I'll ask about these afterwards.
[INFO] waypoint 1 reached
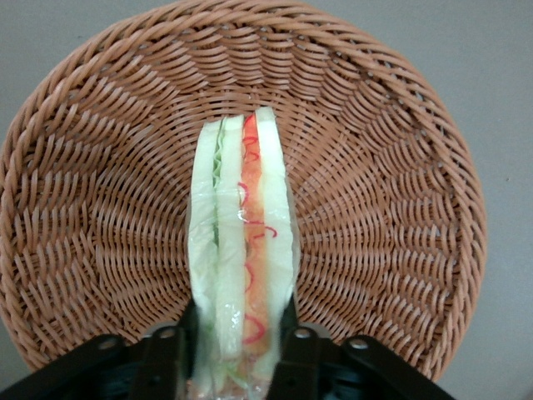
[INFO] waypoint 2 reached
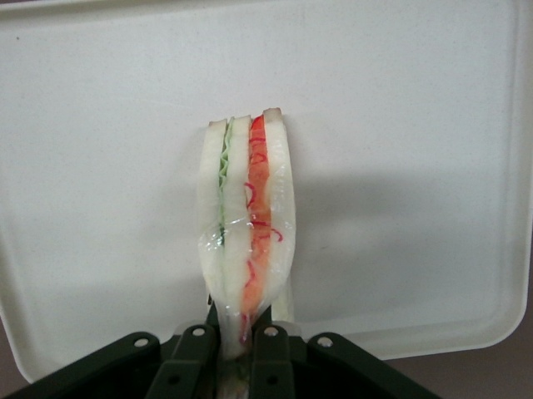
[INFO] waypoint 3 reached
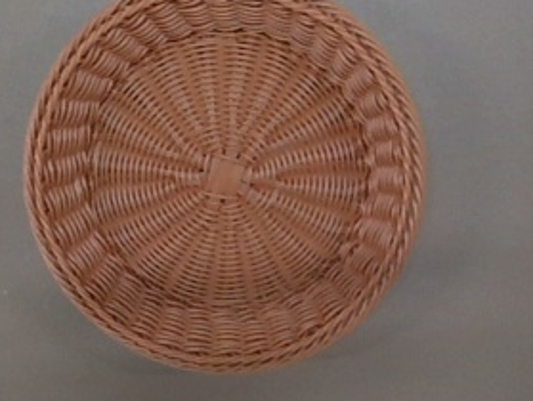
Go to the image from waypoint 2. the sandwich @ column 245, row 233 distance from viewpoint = 141 millimeters
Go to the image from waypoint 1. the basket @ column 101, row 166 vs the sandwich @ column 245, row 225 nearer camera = the sandwich
